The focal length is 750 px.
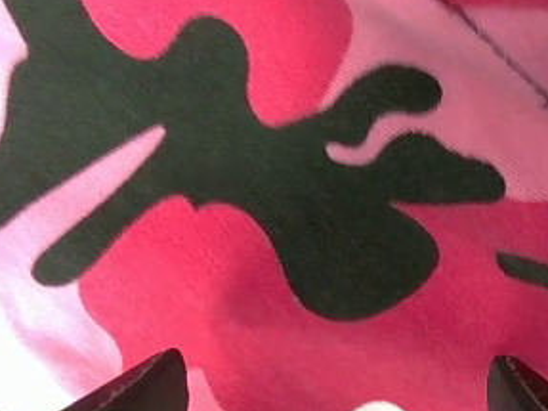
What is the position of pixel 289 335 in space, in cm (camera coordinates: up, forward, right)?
(-2.8, 16.1, 0.3)

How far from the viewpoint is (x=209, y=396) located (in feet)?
0.56

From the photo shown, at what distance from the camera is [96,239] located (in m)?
0.17

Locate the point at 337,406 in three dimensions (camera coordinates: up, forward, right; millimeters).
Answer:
(-45, 163, 14)

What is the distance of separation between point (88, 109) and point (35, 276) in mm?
41

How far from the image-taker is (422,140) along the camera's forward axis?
131 millimetres

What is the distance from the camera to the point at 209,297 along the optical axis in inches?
6.47

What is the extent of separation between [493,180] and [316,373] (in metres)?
0.06

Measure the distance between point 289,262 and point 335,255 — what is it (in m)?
0.01

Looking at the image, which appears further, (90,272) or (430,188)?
(90,272)

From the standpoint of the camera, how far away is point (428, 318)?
0.15 metres

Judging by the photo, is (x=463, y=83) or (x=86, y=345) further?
(x=86, y=345)

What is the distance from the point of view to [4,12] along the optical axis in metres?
0.16

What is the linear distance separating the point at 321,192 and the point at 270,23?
0.03m

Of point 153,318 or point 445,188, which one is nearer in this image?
point 445,188

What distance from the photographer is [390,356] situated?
154mm

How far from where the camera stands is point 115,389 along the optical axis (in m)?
0.12

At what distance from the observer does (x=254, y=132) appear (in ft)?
0.49

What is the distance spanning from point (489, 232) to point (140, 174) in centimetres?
7.4

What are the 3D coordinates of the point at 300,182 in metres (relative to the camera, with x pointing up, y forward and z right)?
(0.004, 0.150, 0.006)

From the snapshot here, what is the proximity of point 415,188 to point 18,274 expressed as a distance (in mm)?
94
